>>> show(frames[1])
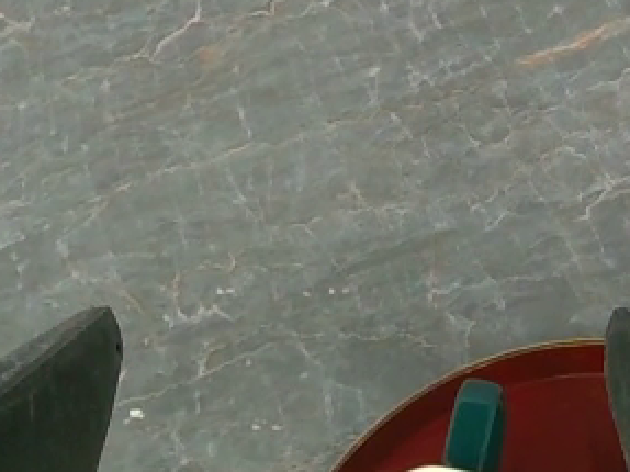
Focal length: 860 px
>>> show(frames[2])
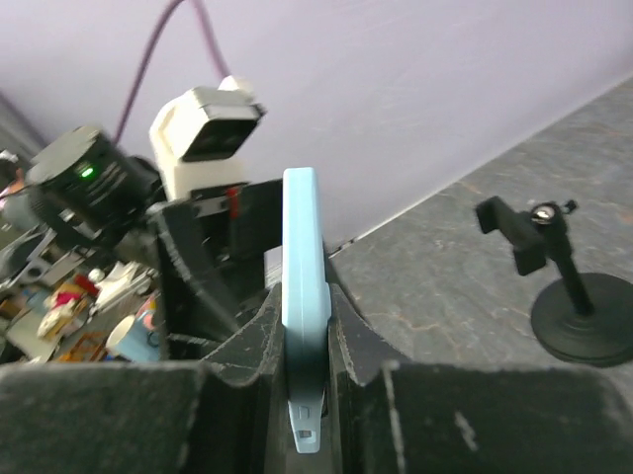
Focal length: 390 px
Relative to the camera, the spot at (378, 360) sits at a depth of 7.8 cm.
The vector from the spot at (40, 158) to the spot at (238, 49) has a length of 47.5 cm.
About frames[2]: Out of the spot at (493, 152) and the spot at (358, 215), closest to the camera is the spot at (493, 152).
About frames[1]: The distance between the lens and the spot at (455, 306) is 42.7 cm.
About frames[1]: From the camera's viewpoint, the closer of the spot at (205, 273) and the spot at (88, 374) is the spot at (88, 374).
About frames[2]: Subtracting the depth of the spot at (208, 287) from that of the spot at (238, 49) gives 43.8 cm.
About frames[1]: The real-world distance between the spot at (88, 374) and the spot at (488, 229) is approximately 32.6 cm.
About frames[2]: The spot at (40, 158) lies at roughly 25.3 cm from the camera.
